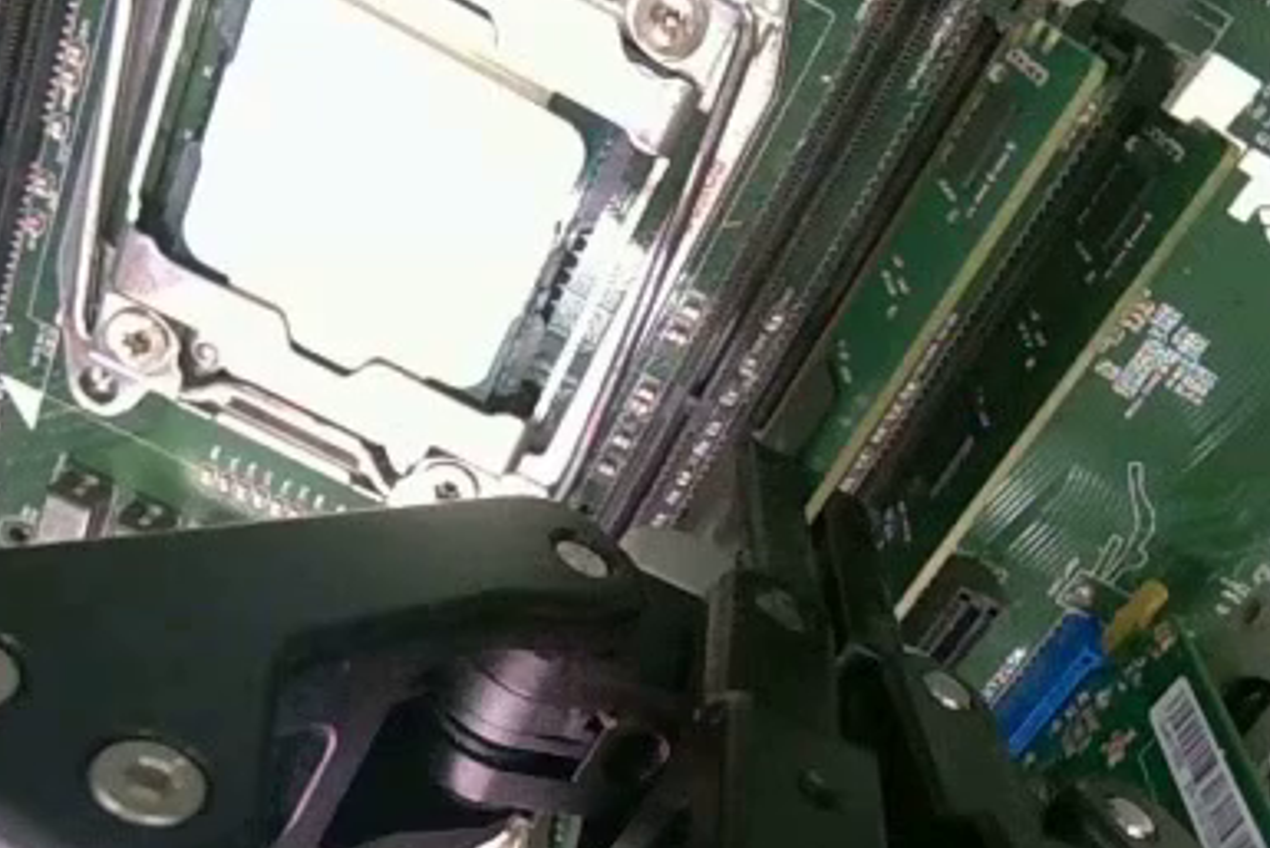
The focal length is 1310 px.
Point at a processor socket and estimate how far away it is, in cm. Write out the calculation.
Position in the image: (430, 160)
Opposite edges: (111, 92), (707, 222)
Span in pixels = √((707 - 111)² + (222 - 92)²) = 610 px
True span ≈ 7.6 cm
Depth = focal length · true span / span in pixels = 1310 · 7.6 / 610 = 16.3 cm
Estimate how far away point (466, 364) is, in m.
0.17
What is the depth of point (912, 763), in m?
0.12
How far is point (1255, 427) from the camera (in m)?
0.18
